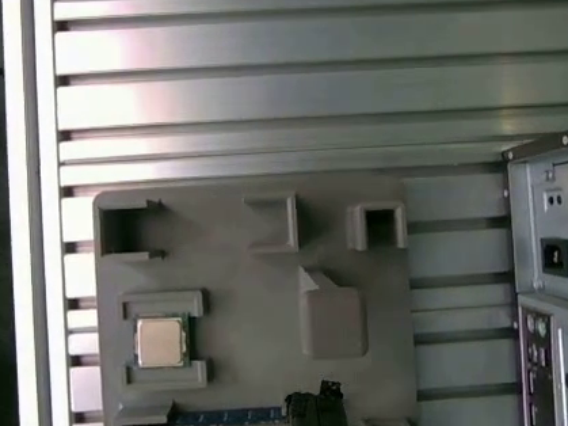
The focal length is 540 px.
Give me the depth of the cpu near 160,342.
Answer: 36.0 centimeters.
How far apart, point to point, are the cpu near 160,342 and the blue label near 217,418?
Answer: 6.4 centimeters.
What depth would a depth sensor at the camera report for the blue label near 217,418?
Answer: 36.0 centimeters.
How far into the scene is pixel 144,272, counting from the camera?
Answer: 37.4 centimeters.
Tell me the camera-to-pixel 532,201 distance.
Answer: 37.3 centimeters.
